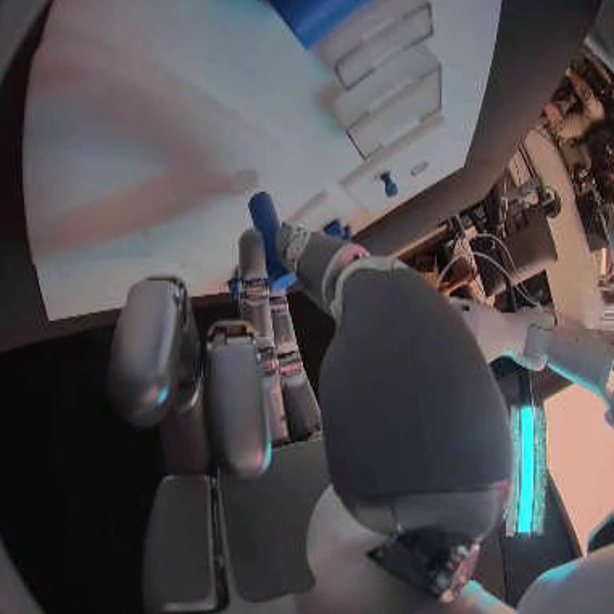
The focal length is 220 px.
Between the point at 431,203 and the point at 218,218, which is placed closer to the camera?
the point at 218,218

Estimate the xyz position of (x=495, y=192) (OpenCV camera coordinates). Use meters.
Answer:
(0.590, -0.299, 0.488)

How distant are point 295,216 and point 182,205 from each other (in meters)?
0.119

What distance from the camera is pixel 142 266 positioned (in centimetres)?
16.7

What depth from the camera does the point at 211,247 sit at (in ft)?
0.665

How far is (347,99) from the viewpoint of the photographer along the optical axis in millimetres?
103

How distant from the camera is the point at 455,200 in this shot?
0.417m

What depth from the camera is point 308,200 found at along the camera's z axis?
206mm

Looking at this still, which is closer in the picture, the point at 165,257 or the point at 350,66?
the point at 350,66

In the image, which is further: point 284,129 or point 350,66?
point 284,129

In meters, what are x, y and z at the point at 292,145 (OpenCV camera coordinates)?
(-0.011, -0.088, 0.135)

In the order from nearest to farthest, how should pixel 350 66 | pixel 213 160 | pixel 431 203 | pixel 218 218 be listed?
1. pixel 350 66
2. pixel 213 160
3. pixel 218 218
4. pixel 431 203

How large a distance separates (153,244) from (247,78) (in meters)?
0.127

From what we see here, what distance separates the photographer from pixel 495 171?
0.327 m

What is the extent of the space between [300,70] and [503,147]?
38.3 centimetres

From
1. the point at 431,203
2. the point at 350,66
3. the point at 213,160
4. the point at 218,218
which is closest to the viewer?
the point at 350,66

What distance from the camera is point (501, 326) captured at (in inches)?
12.84

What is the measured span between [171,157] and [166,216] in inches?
1.81

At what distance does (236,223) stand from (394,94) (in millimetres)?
150

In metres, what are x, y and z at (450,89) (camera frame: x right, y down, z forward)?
(0.110, -0.142, 0.116)

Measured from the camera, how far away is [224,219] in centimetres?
17.4

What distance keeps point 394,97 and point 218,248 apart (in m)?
0.188

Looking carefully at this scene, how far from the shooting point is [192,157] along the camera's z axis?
0.106 metres
